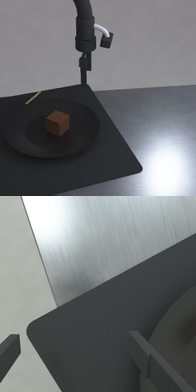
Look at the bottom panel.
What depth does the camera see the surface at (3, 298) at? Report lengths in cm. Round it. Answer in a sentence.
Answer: The z-distance from the camera to the surface at (3, 298) is 76 cm.
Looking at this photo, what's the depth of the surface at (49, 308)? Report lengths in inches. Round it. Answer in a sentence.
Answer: Along the camera's viewing axis, the surface at (49, 308) is 31 in out.
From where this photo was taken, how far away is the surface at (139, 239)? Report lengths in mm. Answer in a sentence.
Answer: The surface at (139, 239) sits 183 mm from the camera.
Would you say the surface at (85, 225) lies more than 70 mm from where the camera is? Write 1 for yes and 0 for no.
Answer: 1
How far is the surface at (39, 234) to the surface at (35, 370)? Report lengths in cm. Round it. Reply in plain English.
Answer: Straight-line distance, the surface at (39, 234) to the surface at (35, 370): 87 cm.
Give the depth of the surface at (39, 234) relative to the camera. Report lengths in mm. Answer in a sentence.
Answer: The distance between the lens and the surface at (39, 234) is 170 mm.
